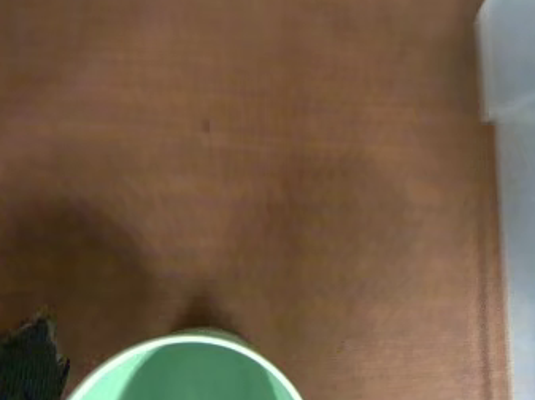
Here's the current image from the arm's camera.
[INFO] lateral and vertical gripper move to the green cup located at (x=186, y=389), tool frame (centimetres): left 6 and down 12
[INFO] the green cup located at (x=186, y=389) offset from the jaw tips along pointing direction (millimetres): 90
